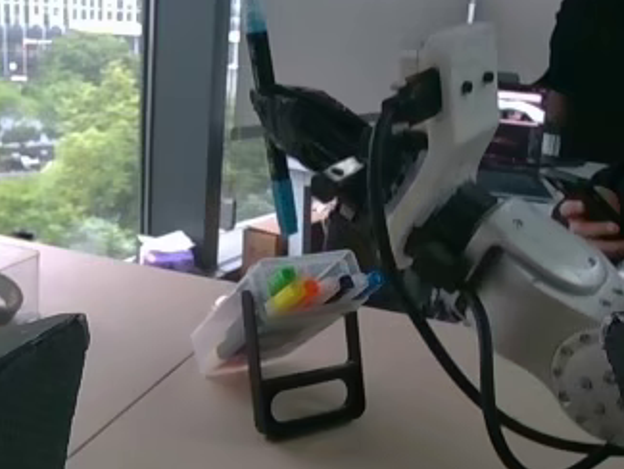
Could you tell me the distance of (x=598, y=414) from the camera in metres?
0.323

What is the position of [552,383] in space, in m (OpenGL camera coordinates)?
(0.107, -0.067, -0.340)

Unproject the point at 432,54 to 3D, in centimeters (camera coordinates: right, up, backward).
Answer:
(4.9, 7.2, -31.3)

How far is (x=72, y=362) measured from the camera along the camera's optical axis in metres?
0.092

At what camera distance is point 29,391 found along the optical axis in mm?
78

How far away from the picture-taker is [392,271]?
34.6 cm

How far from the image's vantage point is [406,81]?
1.051 ft

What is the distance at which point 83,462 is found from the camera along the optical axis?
41.6 centimetres

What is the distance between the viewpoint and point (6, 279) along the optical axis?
0.604m

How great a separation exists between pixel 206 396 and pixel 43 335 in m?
0.429

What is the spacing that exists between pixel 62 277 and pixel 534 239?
51.7 cm

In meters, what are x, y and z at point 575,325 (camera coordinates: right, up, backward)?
(0.111, -0.039, -0.327)

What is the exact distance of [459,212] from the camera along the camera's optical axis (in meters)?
0.344

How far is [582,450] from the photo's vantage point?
0.370m

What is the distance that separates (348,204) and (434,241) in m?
0.055

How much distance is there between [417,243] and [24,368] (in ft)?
0.927
